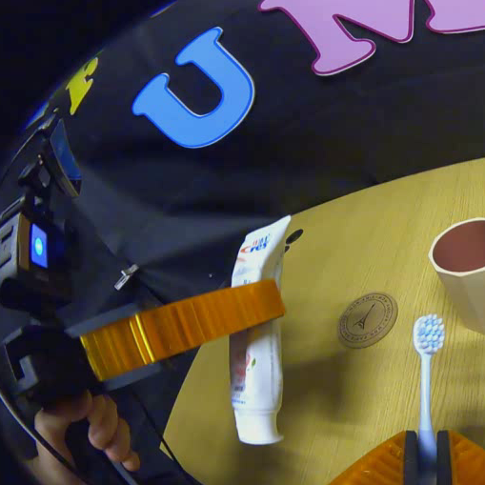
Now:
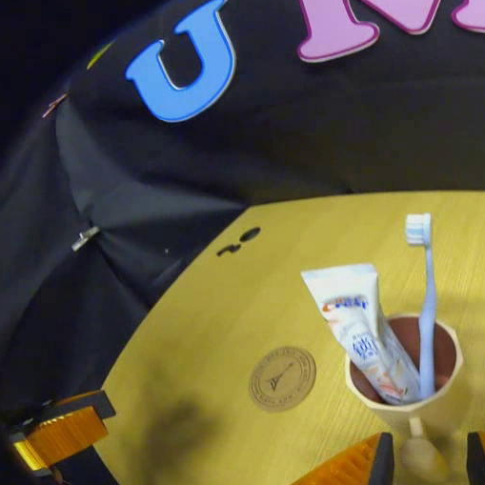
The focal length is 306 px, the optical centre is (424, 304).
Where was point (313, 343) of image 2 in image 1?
[388, 285]
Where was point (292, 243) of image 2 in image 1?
[338, 232]
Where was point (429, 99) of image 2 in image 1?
[426, 92]
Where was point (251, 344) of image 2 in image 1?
[330, 306]
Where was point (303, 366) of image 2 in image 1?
[384, 303]
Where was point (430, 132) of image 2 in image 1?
[433, 118]
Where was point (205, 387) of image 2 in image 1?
[292, 352]
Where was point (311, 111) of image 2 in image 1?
[330, 118]
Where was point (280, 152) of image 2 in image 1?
[308, 159]
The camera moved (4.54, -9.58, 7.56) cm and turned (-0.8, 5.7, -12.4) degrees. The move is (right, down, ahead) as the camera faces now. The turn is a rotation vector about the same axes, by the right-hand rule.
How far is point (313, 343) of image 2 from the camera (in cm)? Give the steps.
Same point in image 1: (388, 285)
Lens distortion: too large to triangulate
Depth: about 32.8 cm
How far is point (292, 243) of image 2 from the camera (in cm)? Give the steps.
Same point in image 1: (338, 232)
Lens distortion: too large to triangulate
Depth: about 49.2 cm
